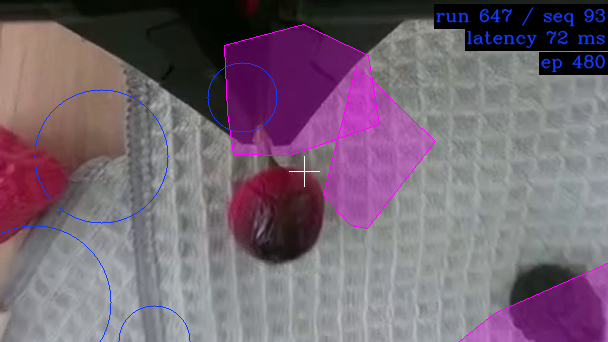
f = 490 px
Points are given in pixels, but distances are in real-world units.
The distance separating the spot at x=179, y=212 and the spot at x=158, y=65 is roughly 63 mm.
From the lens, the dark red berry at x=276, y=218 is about 109 mm away.
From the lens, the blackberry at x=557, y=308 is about 124 mm away.
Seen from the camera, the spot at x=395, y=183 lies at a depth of 127 mm.
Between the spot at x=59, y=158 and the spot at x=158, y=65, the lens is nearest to the spot at x=158, y=65.
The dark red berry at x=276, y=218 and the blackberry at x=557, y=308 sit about 77 mm from each other.
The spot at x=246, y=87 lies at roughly 92 mm from the camera.
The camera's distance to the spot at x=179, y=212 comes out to 127 mm.
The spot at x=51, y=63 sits 132 mm from the camera.
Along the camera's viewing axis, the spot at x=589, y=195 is 129 mm out.
